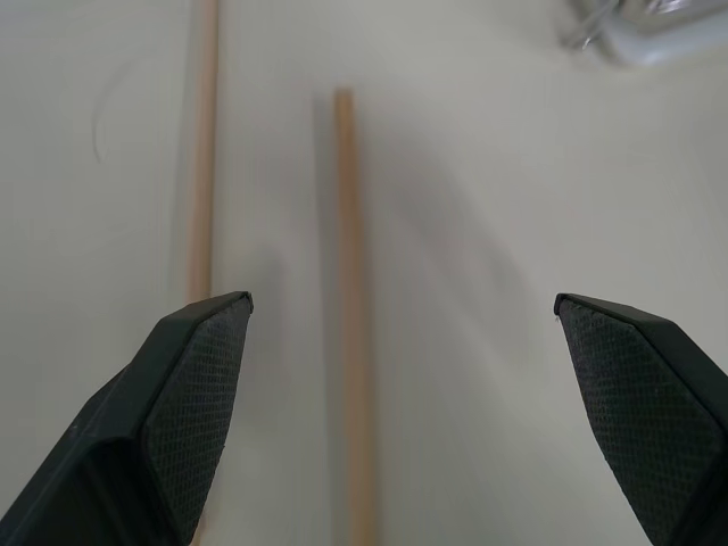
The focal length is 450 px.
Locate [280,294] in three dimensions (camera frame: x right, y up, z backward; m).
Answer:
(-0.027, -0.006, -0.148)

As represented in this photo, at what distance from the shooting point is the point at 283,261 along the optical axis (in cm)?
15.1

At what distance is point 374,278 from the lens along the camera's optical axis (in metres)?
0.151

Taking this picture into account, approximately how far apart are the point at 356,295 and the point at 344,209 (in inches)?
1.22

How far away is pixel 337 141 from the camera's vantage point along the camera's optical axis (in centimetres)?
16.6

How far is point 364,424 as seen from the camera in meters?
0.134

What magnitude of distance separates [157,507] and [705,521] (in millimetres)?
74

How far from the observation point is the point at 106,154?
0.536ft

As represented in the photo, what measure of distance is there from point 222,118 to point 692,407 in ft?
0.540

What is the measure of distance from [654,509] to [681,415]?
0.017m

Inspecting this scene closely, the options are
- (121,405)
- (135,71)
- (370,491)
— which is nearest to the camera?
(121,405)

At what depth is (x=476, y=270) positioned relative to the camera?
15.2 cm

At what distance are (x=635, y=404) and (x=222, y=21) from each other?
195 mm

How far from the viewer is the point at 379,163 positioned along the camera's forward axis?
0.164 m

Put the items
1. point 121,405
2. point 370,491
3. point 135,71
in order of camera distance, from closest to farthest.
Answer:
point 121,405 < point 370,491 < point 135,71

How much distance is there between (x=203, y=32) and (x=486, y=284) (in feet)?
0.489

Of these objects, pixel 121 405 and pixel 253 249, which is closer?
pixel 121 405

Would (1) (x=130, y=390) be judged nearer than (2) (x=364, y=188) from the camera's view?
Yes

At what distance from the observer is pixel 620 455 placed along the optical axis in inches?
3.08

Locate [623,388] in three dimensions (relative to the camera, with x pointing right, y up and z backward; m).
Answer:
(0.044, -0.020, -0.077)

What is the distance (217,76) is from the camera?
17.5 cm

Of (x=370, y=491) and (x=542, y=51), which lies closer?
(x=370, y=491)

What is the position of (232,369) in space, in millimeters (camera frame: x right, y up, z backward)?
(-26, -19, -90)
